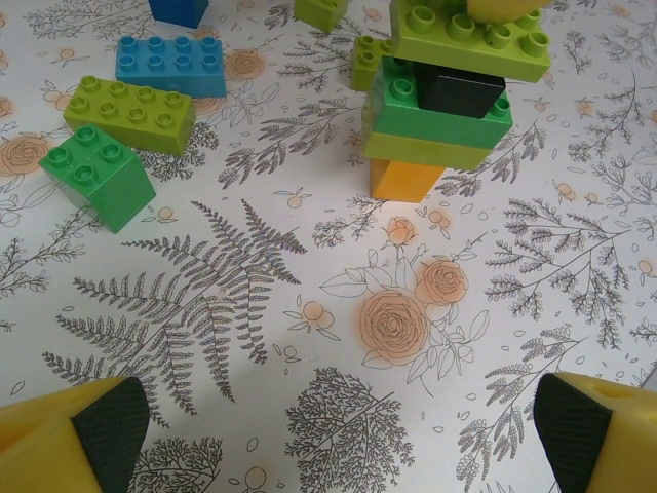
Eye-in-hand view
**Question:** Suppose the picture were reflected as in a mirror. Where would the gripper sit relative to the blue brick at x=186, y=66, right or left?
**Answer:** Left.

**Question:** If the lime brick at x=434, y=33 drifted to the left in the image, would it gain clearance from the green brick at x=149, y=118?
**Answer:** No.

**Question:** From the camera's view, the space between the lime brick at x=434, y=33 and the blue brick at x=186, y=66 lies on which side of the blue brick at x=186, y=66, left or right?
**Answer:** Right.

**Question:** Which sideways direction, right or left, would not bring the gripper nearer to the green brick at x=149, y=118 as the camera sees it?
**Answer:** Right.

